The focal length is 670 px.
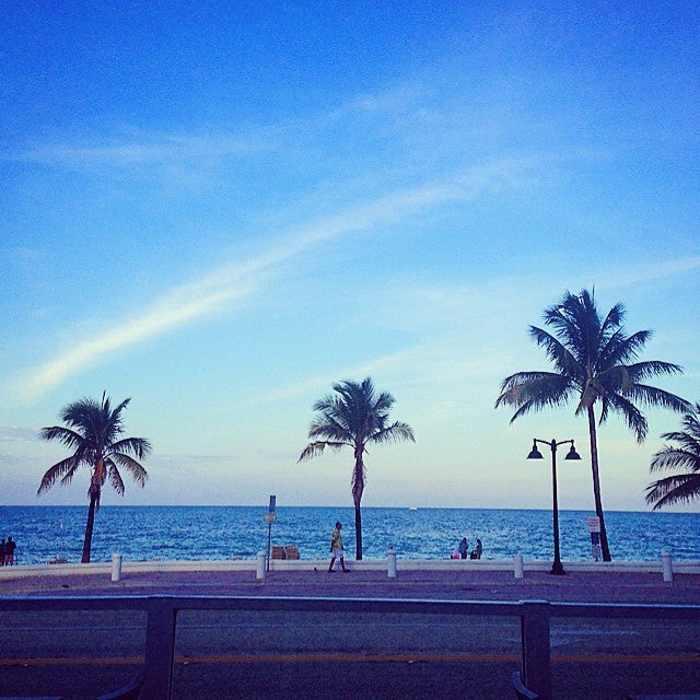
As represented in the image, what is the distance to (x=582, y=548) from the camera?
79.4m

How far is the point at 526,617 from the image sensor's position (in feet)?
9.32

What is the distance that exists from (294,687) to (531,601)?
43.2 inches

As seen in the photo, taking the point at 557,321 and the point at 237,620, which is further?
the point at 557,321

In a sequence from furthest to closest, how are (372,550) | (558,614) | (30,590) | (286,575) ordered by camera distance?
(372,550), (286,575), (30,590), (558,614)

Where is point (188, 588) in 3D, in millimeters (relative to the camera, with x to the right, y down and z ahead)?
(-4683, 6938, 19391)

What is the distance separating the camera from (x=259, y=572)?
22.1 m

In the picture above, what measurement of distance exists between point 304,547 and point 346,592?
5963 cm

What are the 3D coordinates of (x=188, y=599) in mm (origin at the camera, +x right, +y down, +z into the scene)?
(-712, 1103, 2947)

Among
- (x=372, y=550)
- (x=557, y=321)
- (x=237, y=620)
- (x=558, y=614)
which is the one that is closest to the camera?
(x=558, y=614)

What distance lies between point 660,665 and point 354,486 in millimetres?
32567

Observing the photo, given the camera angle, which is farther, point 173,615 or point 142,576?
point 142,576

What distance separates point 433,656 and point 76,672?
1.59m

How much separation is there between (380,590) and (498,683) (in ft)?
57.7

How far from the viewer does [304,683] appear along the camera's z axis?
115 inches

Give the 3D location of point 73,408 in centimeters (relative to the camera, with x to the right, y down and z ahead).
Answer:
(-1304, 276, 3155)

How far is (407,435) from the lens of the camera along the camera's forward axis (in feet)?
117

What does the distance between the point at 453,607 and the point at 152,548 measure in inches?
3094

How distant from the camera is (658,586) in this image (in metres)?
21.7

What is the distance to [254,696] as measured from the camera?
9.59 feet

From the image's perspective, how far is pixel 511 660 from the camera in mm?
2912

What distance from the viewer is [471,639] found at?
314 centimetres

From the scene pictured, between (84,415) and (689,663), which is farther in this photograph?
(84,415)
